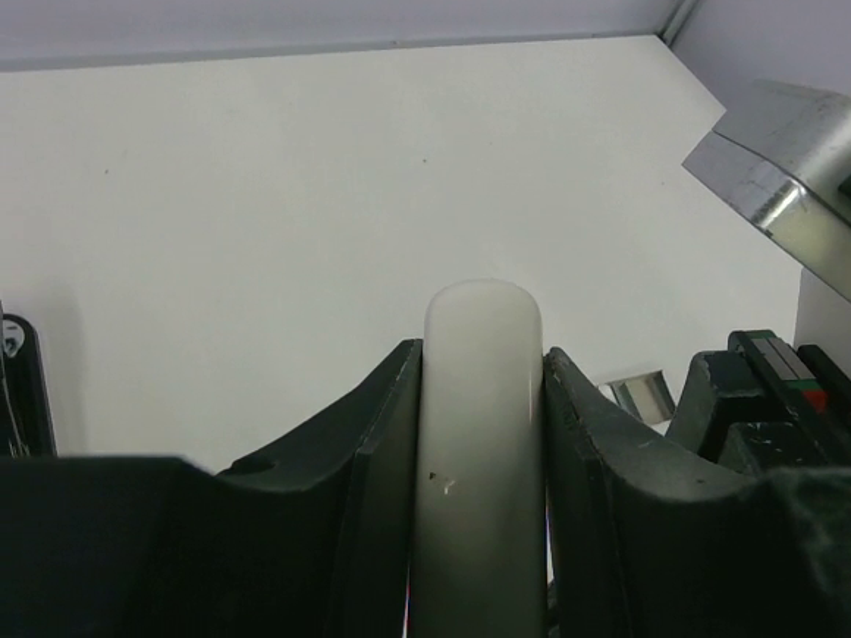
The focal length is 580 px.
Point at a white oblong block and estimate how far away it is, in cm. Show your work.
Pixel: (477, 563)
Opposite edges: (418, 459), (540, 459)
Apparent size = 540 - 418 = 122 px
Real size: about 2.5 cm
Distance = focal length * real size / apparent size = 580 * 2.5 / 122 = 11.9 cm
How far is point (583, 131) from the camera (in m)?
0.621
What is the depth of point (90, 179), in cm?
41.6
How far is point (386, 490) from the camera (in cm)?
9.5
